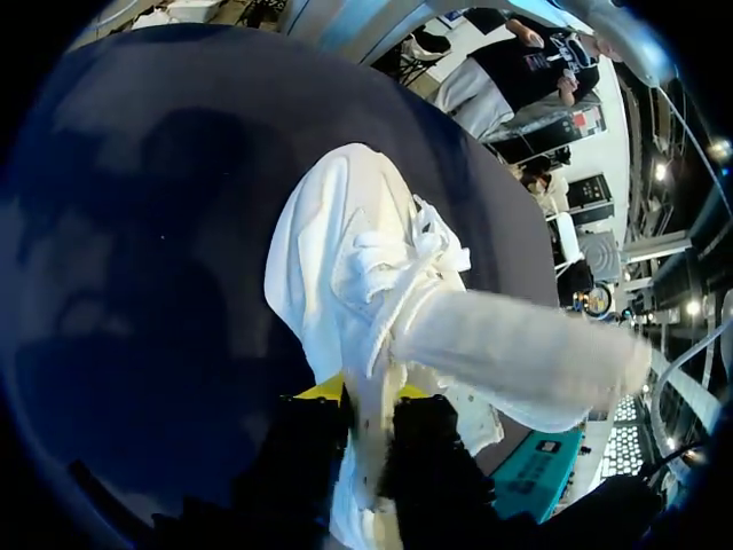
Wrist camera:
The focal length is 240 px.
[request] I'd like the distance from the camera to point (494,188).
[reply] I'd say 15.1 inches.
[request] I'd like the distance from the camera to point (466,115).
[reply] I'd say 38.7 inches.
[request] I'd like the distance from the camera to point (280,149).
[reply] I'd say 6.5 inches.
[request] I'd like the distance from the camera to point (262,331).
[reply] I'd say 5.6 inches.
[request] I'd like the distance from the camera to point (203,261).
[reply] I'd say 5.0 inches.
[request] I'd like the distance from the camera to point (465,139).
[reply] I'd say 14.1 inches.
